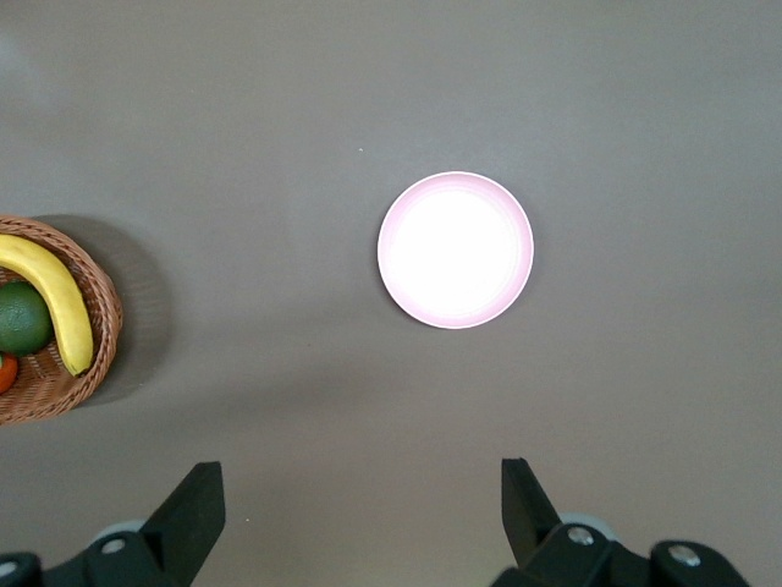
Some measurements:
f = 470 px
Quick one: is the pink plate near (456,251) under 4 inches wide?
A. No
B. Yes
A. No
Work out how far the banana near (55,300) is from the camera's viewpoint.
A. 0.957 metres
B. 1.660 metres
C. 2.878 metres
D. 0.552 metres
D. 0.552 metres
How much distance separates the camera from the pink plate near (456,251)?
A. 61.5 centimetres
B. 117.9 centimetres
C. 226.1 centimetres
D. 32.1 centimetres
A. 61.5 centimetres
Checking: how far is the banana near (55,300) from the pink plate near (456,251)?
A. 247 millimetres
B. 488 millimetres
B. 488 millimetres
